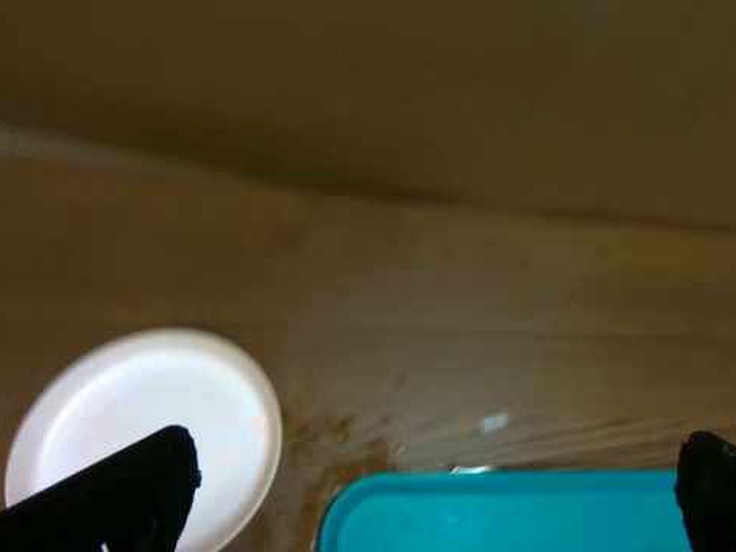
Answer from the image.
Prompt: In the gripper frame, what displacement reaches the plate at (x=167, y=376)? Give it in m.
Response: 0.231m left / 0.189m down / 0.271m forward.

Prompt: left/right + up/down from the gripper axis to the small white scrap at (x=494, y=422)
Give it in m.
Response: 0.053m right / 0.257m down.

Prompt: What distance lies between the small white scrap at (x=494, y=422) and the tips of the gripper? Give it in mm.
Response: approx 393mm

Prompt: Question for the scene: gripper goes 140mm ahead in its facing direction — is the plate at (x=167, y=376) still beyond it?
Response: yes

